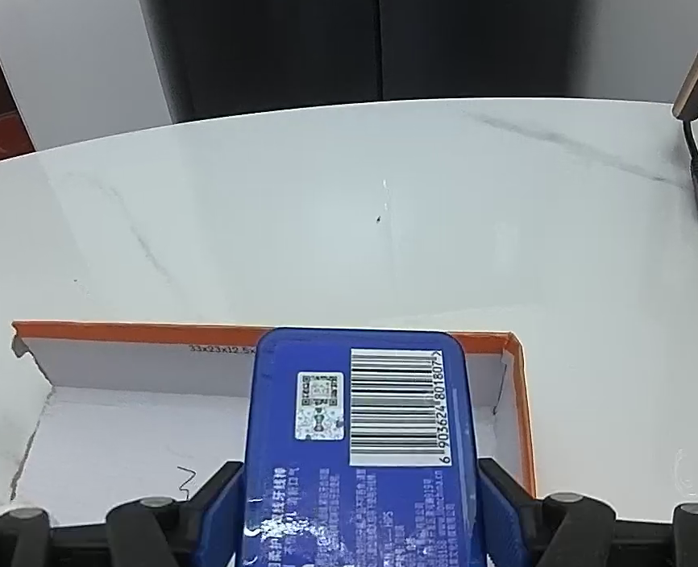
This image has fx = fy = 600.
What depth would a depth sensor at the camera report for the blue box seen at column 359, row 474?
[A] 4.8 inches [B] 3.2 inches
A
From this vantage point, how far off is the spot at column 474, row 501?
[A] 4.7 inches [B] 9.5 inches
A
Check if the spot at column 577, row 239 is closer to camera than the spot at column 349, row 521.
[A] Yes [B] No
B
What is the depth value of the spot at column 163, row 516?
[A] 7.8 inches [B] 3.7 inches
B
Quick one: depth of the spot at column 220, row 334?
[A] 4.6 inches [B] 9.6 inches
B
